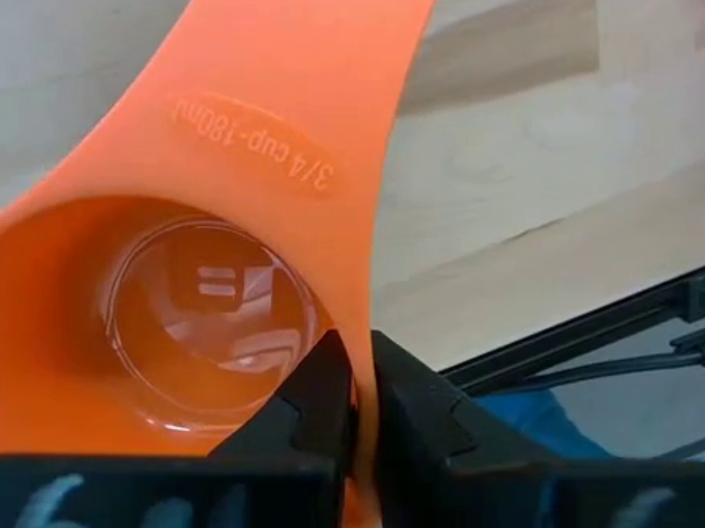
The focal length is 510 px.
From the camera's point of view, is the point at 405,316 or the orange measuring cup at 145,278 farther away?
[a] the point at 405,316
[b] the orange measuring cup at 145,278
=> [a] the point at 405,316
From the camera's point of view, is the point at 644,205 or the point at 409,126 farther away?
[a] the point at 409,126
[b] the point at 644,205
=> [b] the point at 644,205
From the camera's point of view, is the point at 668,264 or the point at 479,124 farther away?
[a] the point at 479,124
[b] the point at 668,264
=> [b] the point at 668,264
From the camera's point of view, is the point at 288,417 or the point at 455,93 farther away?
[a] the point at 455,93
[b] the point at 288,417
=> [a] the point at 455,93
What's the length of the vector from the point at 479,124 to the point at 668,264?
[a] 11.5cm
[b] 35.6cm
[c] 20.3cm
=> [a] 11.5cm
